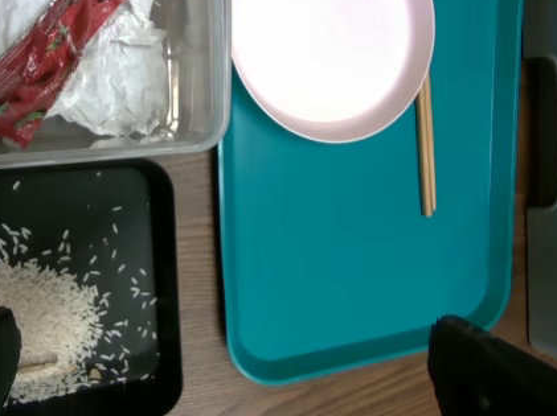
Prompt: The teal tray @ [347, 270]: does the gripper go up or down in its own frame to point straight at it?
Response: down

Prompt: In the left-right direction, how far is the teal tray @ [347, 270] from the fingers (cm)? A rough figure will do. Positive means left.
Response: -11

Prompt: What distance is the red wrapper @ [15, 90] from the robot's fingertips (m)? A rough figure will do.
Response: 0.20

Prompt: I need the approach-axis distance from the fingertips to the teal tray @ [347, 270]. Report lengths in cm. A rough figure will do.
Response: 24

